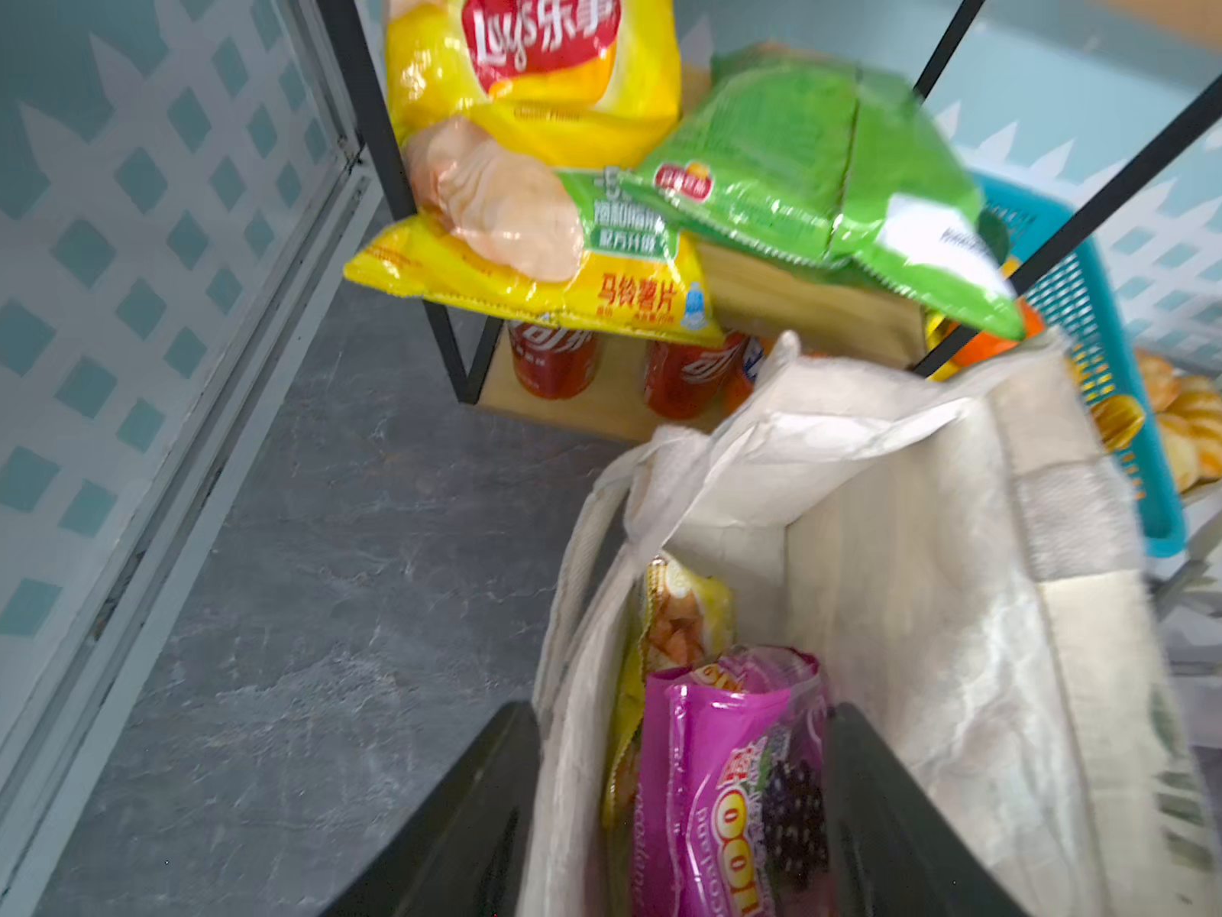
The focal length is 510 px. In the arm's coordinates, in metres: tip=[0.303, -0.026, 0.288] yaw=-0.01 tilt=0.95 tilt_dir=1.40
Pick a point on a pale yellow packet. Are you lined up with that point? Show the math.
Pale yellow packet: pixel (680, 620)
Spot straight below the gripper: (579, 724)
Offset right in the picture ≈ 0.046 m
Offset up in the picture ≈ 0.048 m
Picture right, in the arm's axes = (cos(yaw), sin(yaw)) = (cos(-0.01), sin(-0.01)) = (1.000, -0.010)
Picture up, in the arm's axes = (-sin(yaw), cos(yaw)) = (0.010, 1.000)
Move = offset right · picture right + offset up · picture up = 0.046 · (1.000, -0.010) + 0.048 · (0.010, 1.000) = (0.046, 0.048) m
Goal = tip + move = (0.303, -0.026) + (0.046, 0.048) = (0.349, 0.022) m
Distance to move = √(0.046² + 0.048²) = 0.066 m
Lined up (within 0.02 m)? 0.066 ≥ 0.02, so no
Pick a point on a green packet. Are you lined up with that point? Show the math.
Green packet: pixel (807, 174)
Spot straight below the gripper: (579, 724)
Offset right in the picture ≈ 0.059 m
Offset up in the picture ≈ 0.186 m
Picture right, in the arm's axes = (cos(yaw), sin(yaw)) = (cos(-0.01), sin(-0.01)) = (1.000, -0.010)
Picture up, in the arm's axes = (-sin(yaw), cos(yaw)) = (0.010, 1.000)
Move = offset right · picture right + offset up · picture up = 0.059 · (1.000, -0.010) + 0.186 · (0.010, 1.000) = (0.061, 0.185) m
Goal = tip + move = (0.303, -0.026) + (0.061, 0.185) = (0.364, 0.159) m
Distance to move = √(0.061² + 0.185²) = 0.195 m
Lined up (within 0.02 m)? 0.195 ≥ 0.02, so no
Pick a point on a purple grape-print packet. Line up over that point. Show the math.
Purple grape-print packet: pixel (728, 777)
Spot straight below the gripper: (579, 724)
Offset right in the picture ≈ 0.055 m
Offset up in the picture ≈ -0.018 m
Picture right, in the arm's axes = (cos(yaw), sin(yaw)) = (cos(-0.01), sin(-0.01)) = (1.000, -0.010)
Picture up, in the arm's axes = (-sin(yaw), cos(yaw)) = (0.010, 1.000)
Move = offset right · picture right + offset up · picture up = 0.055 · (1.000, -0.010) + (-0.018) · (0.010, 1.000) = (0.055, -0.019) m
Goal = tip + move = (0.303, -0.026) + (0.055, -0.019) = (0.358, -0.045) m
Distance to move = √(0.055² + (-0.019)²) = 0.058 m
Lined up to begin with (within 0.02 m)? 0.058 ≥ 0.02, so no
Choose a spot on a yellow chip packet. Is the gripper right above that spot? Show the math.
Yellow chip packet: pixel (531, 79)
Spot straight below the gripper: (579, 724)
Offset right in the picture ≈ -0.056 m
Offset up in the picture ≈ 0.247 m
Picture right, in the arm's axes = (cos(yaw), sin(yaw)) = (cos(-0.01), sin(-0.01)) = (1.000, -0.010)
Picture up, in the arm's axes = (-sin(yaw), cos(yaw)) = (0.010, 1.000)
Move = offset right · picture right + offset up · picture up = -0.056 · (1.000, -0.010) + 0.247 · (0.010, 1.000) = (-0.054, 0.248) m
Goal = tip + move = (0.303, -0.026) + (-0.054, 0.248) = (0.249, 0.222) m
Distance to move = √((-0.054)² + 0.248²) = 0.254 m
Lined up (within 0.02 m)? 0.254 ≥ 0.02, so no
